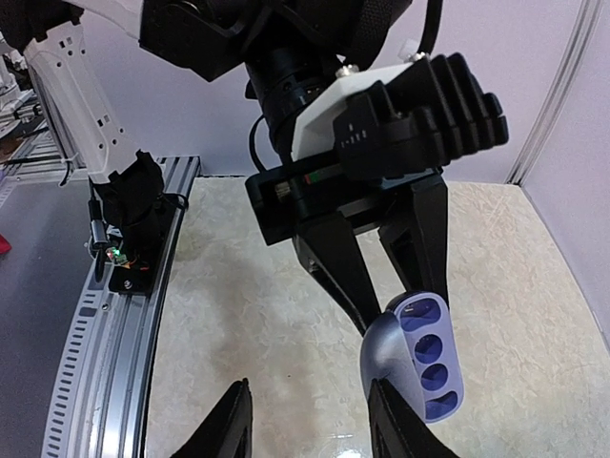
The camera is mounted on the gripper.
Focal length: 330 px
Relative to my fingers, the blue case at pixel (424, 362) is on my right.
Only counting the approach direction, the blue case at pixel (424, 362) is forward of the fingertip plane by 26 millimetres.
